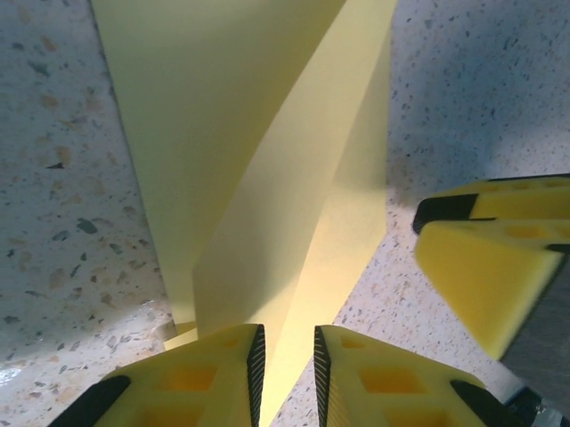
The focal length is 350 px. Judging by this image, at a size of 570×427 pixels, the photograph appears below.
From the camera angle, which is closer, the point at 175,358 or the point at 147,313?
the point at 175,358

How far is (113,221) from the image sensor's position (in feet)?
0.29

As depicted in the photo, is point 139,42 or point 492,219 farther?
point 492,219

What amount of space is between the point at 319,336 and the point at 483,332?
51 millimetres

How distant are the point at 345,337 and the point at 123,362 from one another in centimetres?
6.8

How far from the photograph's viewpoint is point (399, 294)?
0.18 m

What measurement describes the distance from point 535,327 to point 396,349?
0.04 m

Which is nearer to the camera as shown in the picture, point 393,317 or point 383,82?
point 383,82

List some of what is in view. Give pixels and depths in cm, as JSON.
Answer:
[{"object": "paper", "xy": [267, 196], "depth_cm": 11.1}]

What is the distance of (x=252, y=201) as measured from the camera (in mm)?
109

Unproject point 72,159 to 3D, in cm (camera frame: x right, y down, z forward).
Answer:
(-4.9, -1.2, 8.0)

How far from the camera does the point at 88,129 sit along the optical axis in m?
0.08

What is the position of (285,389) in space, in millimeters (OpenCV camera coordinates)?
(0, 77, 150)

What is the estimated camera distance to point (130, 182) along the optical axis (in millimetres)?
89

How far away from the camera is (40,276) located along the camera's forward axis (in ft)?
0.27

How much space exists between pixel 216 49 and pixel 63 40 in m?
0.04

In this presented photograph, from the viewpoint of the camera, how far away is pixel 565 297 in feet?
0.28

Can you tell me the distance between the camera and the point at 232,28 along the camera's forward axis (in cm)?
9.1
